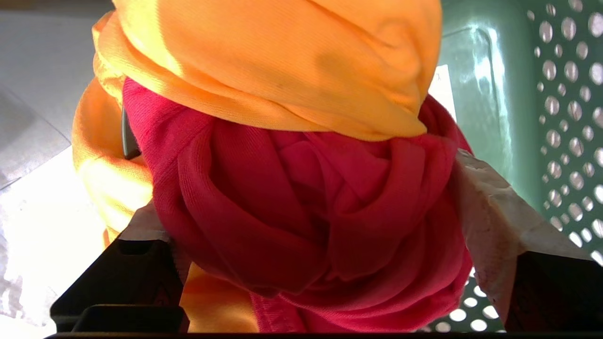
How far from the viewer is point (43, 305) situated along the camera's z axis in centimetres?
69.2

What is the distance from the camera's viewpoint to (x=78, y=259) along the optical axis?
2.013ft

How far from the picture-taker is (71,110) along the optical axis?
1.587ft

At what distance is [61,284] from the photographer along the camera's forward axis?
652 mm
